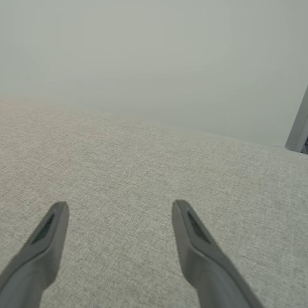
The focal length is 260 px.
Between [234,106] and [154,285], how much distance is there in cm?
50.5

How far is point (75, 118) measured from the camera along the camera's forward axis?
1.131 ft

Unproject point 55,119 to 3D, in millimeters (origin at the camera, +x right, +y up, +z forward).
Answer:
(-134, 48, 341)

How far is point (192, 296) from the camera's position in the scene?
0.12 m

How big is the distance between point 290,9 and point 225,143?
1.055ft

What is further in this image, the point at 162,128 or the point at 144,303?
the point at 162,128

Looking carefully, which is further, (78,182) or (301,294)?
(78,182)

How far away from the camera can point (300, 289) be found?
0.14 m

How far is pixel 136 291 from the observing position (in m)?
0.12

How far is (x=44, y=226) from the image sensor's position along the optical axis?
3.32 inches

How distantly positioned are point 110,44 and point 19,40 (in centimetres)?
31.4

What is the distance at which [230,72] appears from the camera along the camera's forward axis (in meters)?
0.55

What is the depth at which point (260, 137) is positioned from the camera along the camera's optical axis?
58.3cm

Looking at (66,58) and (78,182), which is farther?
(66,58)

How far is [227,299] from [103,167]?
0.576ft

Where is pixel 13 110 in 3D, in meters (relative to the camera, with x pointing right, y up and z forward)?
(-0.215, 0.069, 0.377)

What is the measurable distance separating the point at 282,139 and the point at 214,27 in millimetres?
259

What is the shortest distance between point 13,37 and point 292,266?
0.86 m

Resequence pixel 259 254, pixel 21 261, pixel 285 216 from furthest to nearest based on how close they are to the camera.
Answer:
pixel 285 216
pixel 259 254
pixel 21 261

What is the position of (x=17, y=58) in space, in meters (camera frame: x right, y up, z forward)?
(-0.418, 0.294, 0.767)

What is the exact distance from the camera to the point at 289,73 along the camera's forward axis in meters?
0.52

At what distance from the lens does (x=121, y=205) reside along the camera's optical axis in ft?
0.60

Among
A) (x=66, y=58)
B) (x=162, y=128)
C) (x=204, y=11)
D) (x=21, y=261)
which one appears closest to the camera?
(x=21, y=261)
